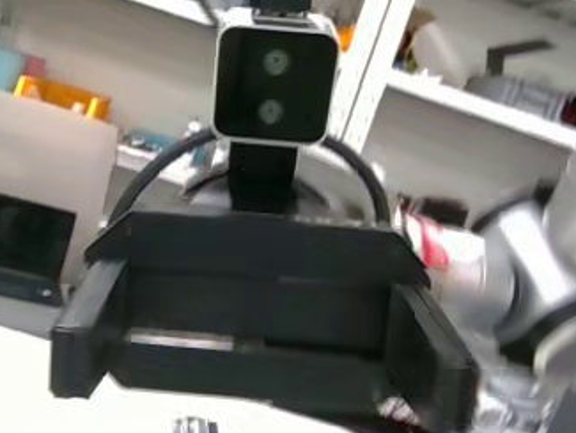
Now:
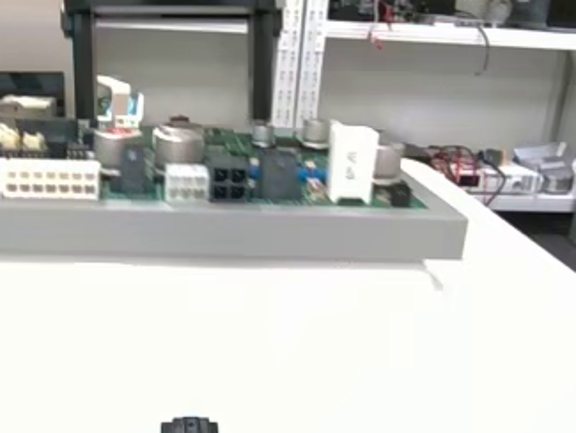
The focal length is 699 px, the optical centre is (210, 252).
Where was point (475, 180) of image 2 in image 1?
hidden
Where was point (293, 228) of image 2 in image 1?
out of view
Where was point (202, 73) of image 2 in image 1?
hidden
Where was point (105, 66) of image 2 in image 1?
hidden
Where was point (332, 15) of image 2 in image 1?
hidden
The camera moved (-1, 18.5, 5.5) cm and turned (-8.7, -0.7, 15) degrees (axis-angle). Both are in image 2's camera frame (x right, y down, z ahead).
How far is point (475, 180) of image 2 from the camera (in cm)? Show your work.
Same point in image 1: hidden, so can't triangulate
Depth ~ 270.3 cm
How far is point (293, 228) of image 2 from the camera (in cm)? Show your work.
Same point in image 1: out of view, so can't triangulate
Depth ~ 22.8 cm
